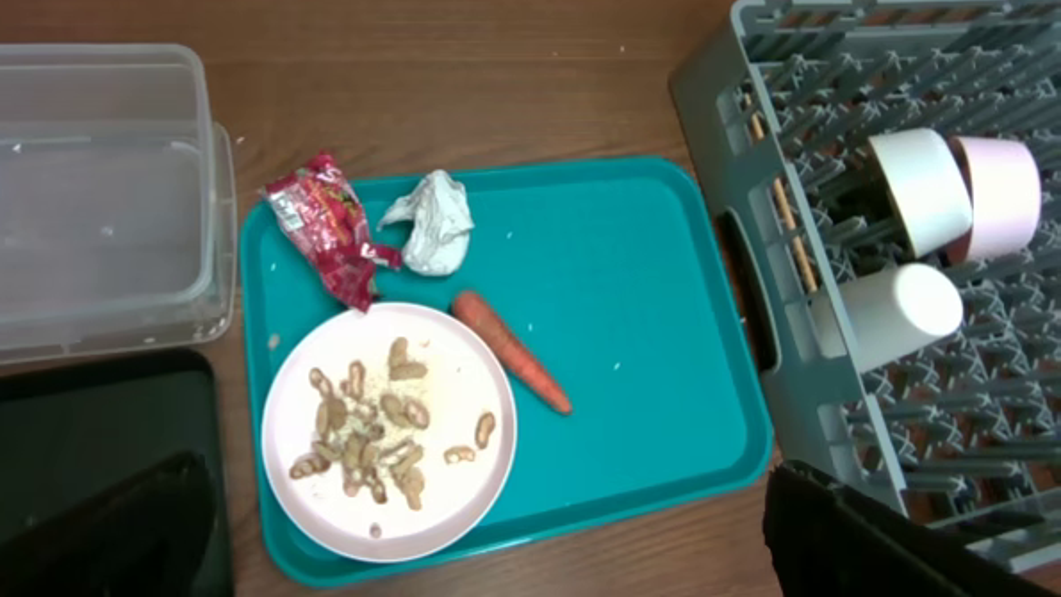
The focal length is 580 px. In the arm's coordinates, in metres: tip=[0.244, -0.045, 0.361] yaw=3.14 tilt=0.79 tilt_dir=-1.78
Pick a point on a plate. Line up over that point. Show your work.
Plate: pixel (464, 389)
Spot straight below the gripper: (391, 468)
Offset right in the image ~ 0.053 m
Offset up in the image ~ 0.060 m
Image right, in the arm's axes = (cos(yaw), sin(yaw)) = (cos(3.14), sin(3.14)) = (-1.000, 0.002)
Image up, in the arm's axes = (-sin(yaw), cos(yaw)) = (-0.002, -1.000)
Move = offset right * image right + offset up * image up = 0.053 * (-1.000, 0.002) + 0.060 * (-0.002, -1.000) = (-0.053, -0.060) m
New position = tip + move = (0.244, -0.045) + (-0.053, -0.060) = (0.191, -0.105) m
Distance to move = sqrt((-0.053)**2 + (-0.060)**2) = 0.080 m
Lined up already (within 0.02 m)? 0.080 >= 0.02, so no
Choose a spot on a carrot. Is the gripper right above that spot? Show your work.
Carrot: pixel (473, 310)
Spot straight below the gripper: (391, 468)
Offset right in the image ~ 0.056 m
Offset up in the image ~ 0.120 m
Image right, in the arm's axes = (cos(yaw), sin(yaw)) = (cos(3.14), sin(3.14)) = (-1.000, 0.002)
Image up, in the arm's axes = (-sin(yaw), cos(yaw)) = (-0.002, -1.000)
Move = offset right * image right + offset up * image up = 0.056 * (-1.000, 0.002) + 0.120 * (-0.002, -1.000) = (-0.056, -0.120) m
New position = tip + move = (0.244, -0.045) + (-0.056, -0.120) = (0.188, -0.165) m
Distance to move = sqrt((-0.056)**2 + (-0.120)**2) = 0.132 m
Lined up (within 0.02 m)? 0.132 >= 0.02, so no
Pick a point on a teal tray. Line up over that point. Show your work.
Teal tray: pixel (594, 266)
Spot straight below the gripper: (391, 468)
Offset right in the image ~ 0.169 m
Offset up in the image ~ 0.174 m
Image right, in the arm's axes = (cos(yaw), sin(yaw)) = (cos(3.14), sin(3.14)) = (-1.000, 0.002)
Image up, in the arm's axes = (-sin(yaw), cos(yaw)) = (-0.002, -1.000)
Move = offset right * image right + offset up * image up = 0.169 * (-1.000, 0.002) + 0.174 * (-0.002, -1.000) = (-0.169, -0.174) m
New position = tip + move = (0.244, -0.045) + (-0.169, -0.174) = (0.075, -0.219) m
Distance to move = sqrt((-0.169)**2 + (-0.174)**2) = 0.243 m
Lined up already (within 0.02 m)? 0.243 >= 0.02, so no
